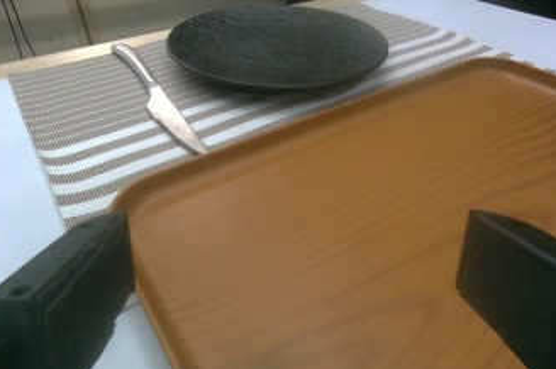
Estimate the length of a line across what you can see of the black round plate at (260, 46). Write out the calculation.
True size: about 20.1 cm
Opposite edges: (168, 47), (387, 47)
Size in pixels = 387 - 168 = 219 px
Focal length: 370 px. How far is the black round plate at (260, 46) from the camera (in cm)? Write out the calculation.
Depth = focal length * true size / size in pixels = 370 * 20.1 / 219 = 34.0 cm
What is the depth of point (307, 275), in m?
0.180
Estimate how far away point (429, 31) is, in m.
0.430
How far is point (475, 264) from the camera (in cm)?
8.8
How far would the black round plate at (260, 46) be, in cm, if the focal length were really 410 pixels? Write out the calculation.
Depth = focal length * true size / size in pixels = 410 * 20.1 / 219 = 37.6 cm
